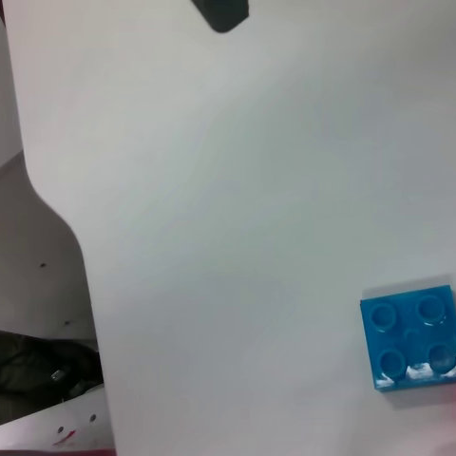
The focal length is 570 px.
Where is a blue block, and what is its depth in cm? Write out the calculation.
Pixel: (413, 333)
Edges: (406, 291), (424, 386)
Size in pixels = √((424 - 406)² + (386 - 291)²) = 97 px
Real size ≈ 3.2 cm
Distance from the camera = focal length · real size / size in pixels = 570 · 3.2 / 97 = 18.8 cm
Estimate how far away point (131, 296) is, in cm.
25.3
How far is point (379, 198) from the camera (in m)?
0.220
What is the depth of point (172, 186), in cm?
26.0
